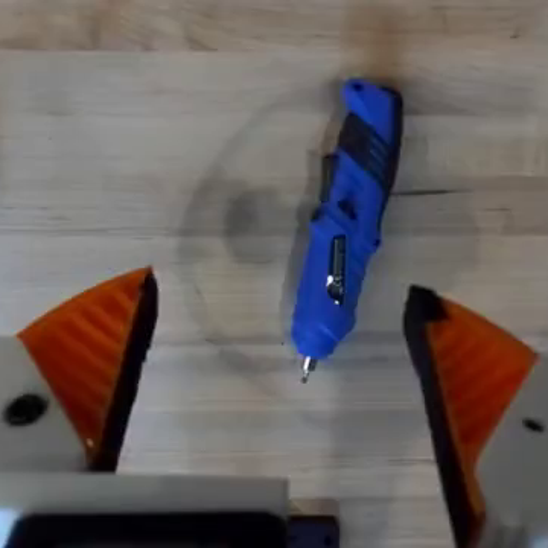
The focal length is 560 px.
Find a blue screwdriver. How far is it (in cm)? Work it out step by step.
Position in the image: (363, 160)
Edges: (311, 226), (379, 241)
Size in pixels = √((379 − 311)² + (241 − 226)²) = 70 px
Physical size ≈ 5.1 cm
Depth = focal length × physical size ÷ size in pixels = 560 × 5.1 ÷ 70 = 40.8 cm
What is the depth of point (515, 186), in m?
0.43
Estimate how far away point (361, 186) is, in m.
0.39
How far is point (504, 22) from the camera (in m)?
0.41
